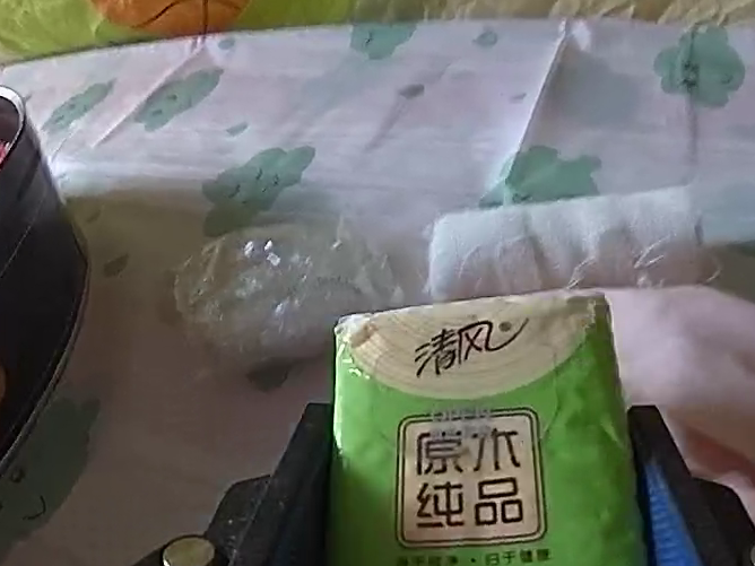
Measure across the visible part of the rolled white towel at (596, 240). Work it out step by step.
Real size ~ 7.8 cm
Opposite edges: (428, 252), (700, 234)
Apparent size = sqrt((700 - 428)**2 + (252 - 234)**2) = 273 px
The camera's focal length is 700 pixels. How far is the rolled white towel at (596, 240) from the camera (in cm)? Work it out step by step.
Depth = focal length * real size / apparent size = 700 * 7.8 / 273 = 20.0 cm
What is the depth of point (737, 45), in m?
0.33
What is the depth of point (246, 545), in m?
0.08
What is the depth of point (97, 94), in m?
0.41
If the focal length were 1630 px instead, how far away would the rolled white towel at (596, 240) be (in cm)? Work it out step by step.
Depth = focal length * real size / apparent size = 1630 * 7.8 / 273 = 46.6 cm
